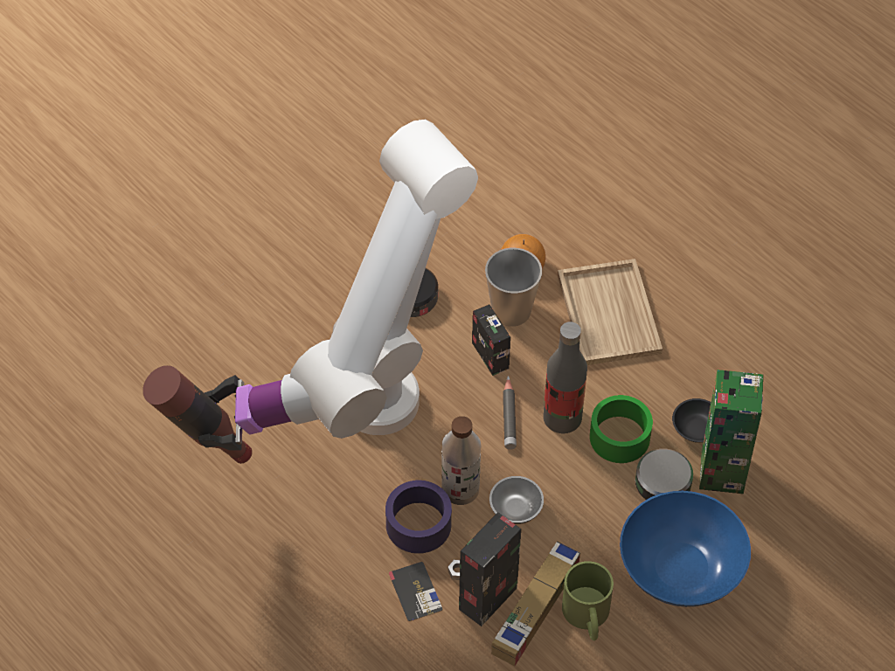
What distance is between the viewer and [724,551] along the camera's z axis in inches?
125.70

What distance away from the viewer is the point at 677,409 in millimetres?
3330

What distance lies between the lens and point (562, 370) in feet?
10.516

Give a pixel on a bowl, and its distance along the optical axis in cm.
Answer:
[691,418], 334.1 cm

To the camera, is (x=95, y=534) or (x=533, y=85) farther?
(x=533, y=85)

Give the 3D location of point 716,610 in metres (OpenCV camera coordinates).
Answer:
(0.390, 0.399, 3.155)

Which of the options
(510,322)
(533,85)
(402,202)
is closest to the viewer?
(402,202)

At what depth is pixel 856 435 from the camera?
131.13 inches

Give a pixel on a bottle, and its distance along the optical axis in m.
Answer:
[565,383], 3.216 m

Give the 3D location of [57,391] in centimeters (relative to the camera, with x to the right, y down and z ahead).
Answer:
(-60.4, 8.7, 336.7)

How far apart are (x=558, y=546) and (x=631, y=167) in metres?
0.764

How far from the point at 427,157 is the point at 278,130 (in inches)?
31.18

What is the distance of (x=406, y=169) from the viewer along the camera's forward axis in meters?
2.948

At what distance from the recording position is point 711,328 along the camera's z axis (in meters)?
3.445

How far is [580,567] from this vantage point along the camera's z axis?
3119 mm

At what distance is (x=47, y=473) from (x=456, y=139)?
907mm

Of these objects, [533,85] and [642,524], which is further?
[533,85]

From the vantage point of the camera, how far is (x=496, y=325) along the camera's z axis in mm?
3338

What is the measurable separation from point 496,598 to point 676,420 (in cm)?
42.5
